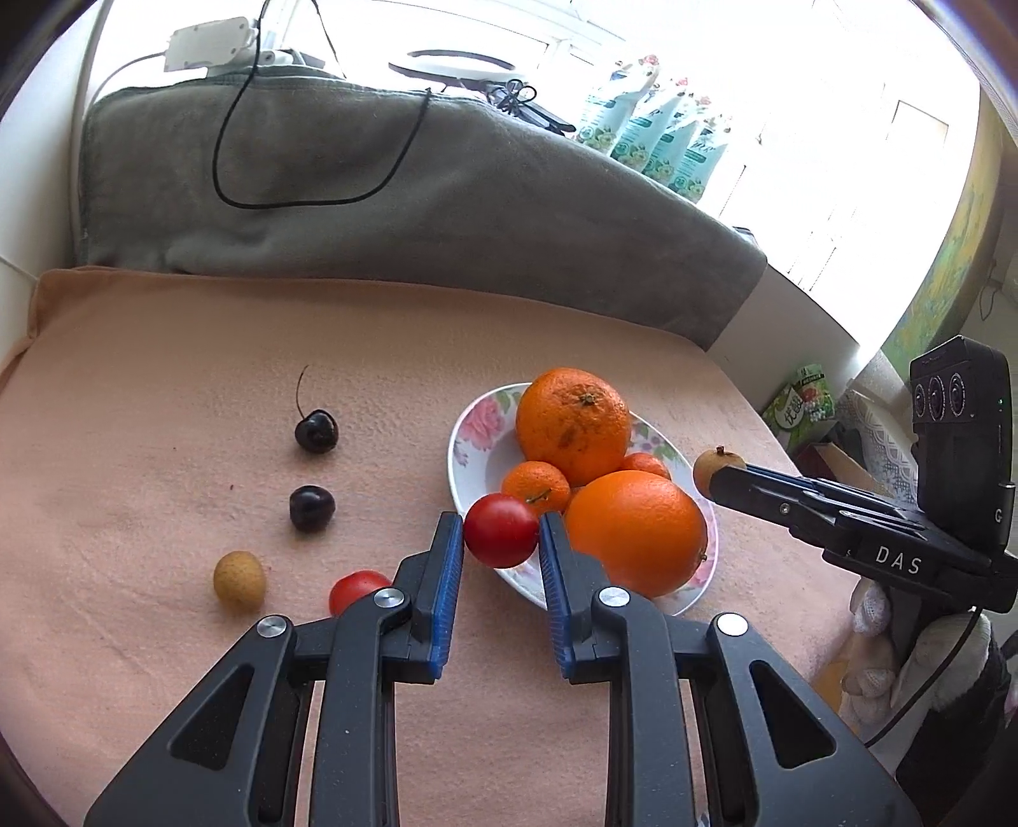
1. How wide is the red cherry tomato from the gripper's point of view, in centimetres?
2.4
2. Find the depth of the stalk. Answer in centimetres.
23.3
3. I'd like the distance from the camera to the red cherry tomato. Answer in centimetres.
11.6
